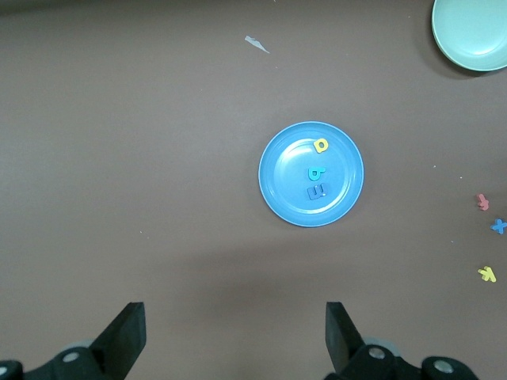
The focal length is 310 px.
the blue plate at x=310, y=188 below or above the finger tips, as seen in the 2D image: above
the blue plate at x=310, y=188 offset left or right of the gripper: 0.115 m right
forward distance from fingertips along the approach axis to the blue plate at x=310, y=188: 0.429 m
